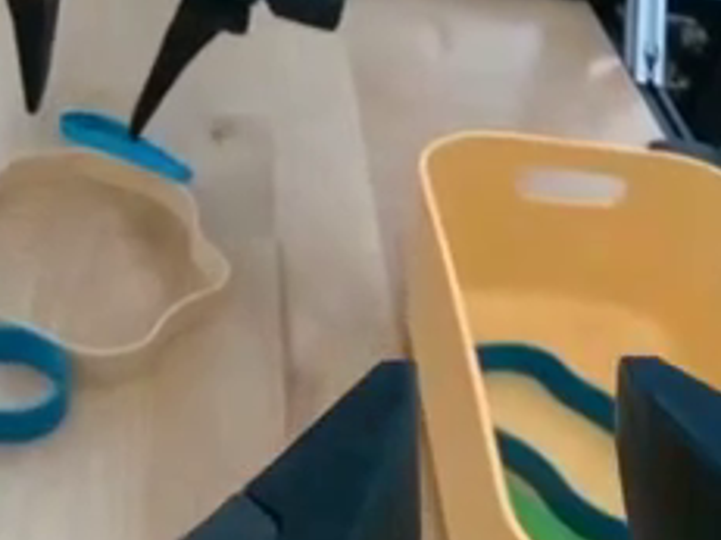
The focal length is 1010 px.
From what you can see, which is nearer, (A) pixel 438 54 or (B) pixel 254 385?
(B) pixel 254 385

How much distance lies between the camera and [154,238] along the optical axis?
0.427 meters

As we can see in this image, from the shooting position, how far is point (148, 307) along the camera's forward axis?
0.396 metres

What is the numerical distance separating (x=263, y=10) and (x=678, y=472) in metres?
0.544

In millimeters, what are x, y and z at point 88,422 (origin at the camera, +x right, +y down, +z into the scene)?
(-91, 51, 349)

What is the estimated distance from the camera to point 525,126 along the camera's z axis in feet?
1.833

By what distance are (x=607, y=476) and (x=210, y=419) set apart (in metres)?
0.145

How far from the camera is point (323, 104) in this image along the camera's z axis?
0.533 m

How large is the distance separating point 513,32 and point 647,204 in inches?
10.46

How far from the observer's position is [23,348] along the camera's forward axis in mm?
358

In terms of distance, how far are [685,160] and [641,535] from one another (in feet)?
1.084

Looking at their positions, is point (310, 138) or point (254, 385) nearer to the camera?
point (254, 385)

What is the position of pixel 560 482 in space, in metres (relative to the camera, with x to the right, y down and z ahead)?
(0.070, 0.074, 0.354)

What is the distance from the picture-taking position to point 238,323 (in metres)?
0.398

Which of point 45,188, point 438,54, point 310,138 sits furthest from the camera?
point 438,54

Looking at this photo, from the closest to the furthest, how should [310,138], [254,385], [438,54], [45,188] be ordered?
[254,385]
[45,188]
[310,138]
[438,54]

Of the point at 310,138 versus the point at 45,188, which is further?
the point at 310,138

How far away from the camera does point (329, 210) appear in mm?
463

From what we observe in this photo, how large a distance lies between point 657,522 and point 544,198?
0.322 meters

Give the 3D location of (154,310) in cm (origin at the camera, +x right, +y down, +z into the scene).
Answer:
(-7.9, 1.5, 39.5)

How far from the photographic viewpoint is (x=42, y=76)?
43.1cm

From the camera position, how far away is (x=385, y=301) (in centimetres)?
42.4

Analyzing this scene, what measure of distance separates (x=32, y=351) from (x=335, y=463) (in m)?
0.298
